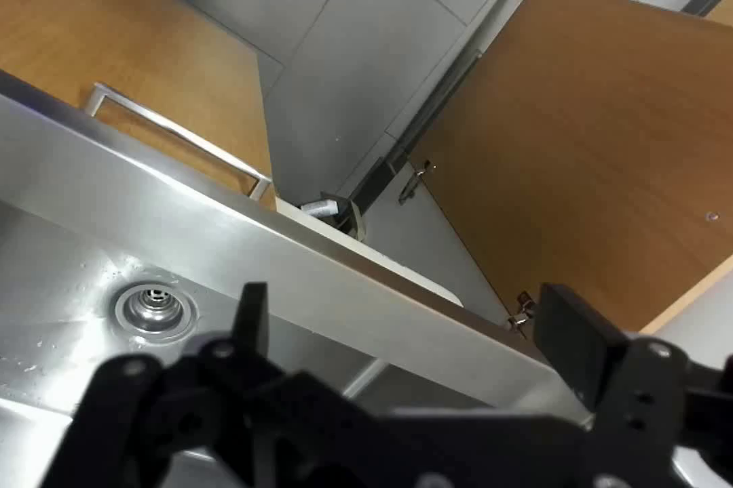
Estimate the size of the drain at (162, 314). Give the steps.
Physical span: about 12.0 cm
Edges: (121, 294), (190, 328)
Span in the image = sqrt((190 - 121)^2 + (328 - 294)^2) = 77 px
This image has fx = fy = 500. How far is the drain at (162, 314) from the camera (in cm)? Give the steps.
Depth = focal length * physical span / span in the image = 500 * 12.0 / 77 = 77.9 cm
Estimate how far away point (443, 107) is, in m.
1.19
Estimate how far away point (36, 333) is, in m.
0.73
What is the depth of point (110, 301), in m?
0.72
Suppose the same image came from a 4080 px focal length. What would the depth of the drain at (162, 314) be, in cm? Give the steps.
Depth = focal length * physical span / span in the image = 4080 * 12.0 / 77 = 635.8 cm
